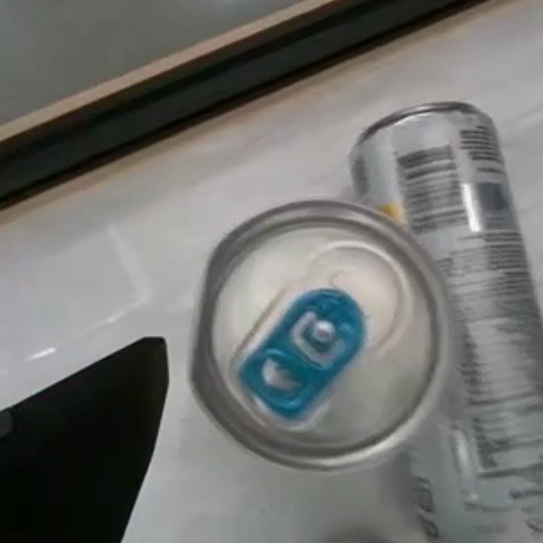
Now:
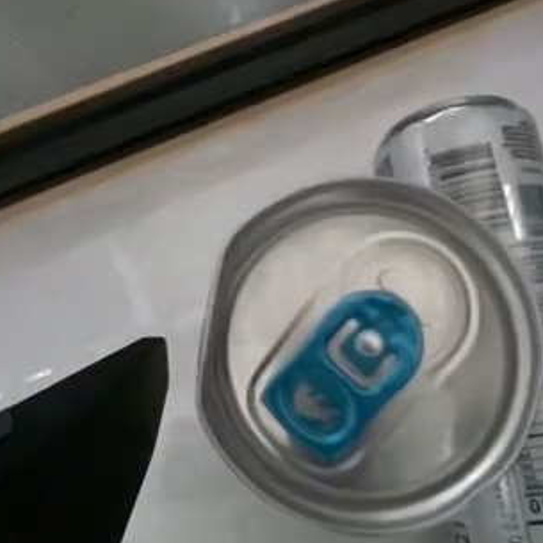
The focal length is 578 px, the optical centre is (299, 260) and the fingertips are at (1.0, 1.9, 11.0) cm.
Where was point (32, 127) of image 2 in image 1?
[35, 133]
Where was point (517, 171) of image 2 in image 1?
[474, 171]
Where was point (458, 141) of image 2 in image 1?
[422, 144]
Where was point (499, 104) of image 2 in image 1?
[459, 109]
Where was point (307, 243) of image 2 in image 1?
[275, 251]
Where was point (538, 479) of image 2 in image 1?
[487, 439]
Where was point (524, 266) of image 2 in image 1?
[478, 256]
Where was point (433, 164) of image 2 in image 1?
[400, 165]
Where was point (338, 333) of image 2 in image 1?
[298, 322]
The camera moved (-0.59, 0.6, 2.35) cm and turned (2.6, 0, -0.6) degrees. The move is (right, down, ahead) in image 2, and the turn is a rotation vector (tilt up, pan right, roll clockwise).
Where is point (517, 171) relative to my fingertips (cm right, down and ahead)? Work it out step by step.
Match in image 1: (474, 171)
Lens distortion: small
With the camera's turn undone = (474, 171) rotated by (-2.6, 0, 0.6) degrees = (474, 200)
Disparity in x = 474 - 517 = -43 px
Pixels from centre = 474 - 299 = 175 px
Depth = (focal length · move right - pixels from centre · move ahead) / disparity = (578 · (-0.59) - 175 · 2.35) / (-43) = (-341.02 - 411.25) / (-43) = -752.27 / (-43) = 17.5 cm
Right of the camera = (x - centre x) · depth / focal length = (517 - 299) · 17.5 / 578 = 6.6 cm
Down from the camera = (y - centre y) · depth / focal length = (171 - 260) · 17.5 / 578 = -2.7 cm
From the fingertips = (right, down, depth) - fingertips = (6.6, -2.7, 17.5) - (1.0, 1.9, 11.0) = (5.6, -4.6, 6.5) cm
Between the fingers? no
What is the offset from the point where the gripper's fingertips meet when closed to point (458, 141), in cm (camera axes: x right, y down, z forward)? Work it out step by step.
Match in image 1: (422, 144)
Lens distortion: small
With the camera's turn undone = (422, 144) rotated by (-2.6, 0, 0.6) degrees = (422, 172)
Disparity in x = 422 - 458 = -36 px
Pixels from centre = 422 - 299 = 123 px
Depth = (focal length · move right - pixels from centre · move ahead) / disparity = (578 · (-0.59) - 123 · 2.35) / (-36) = (-341.02 - 289.05) / (-36) = -630.07 / (-36) = 17.5 cm
Right of the camera = (x - centre x) · depth / focal length = (458 - 299) · 17.5 / 578 = 4.8 cm
Down from the camera = (y - centre y) · depth / focal length = (141 - 260) · 17.5 / 578 = -3.6 cm
From the fingertips = (right, down, depth) - fingertips = (4.8, -3.6, 17.5) - (1.0, 1.9, 11.0) = (3.8, -5.5, 6.5) cm
Between the fingers? no
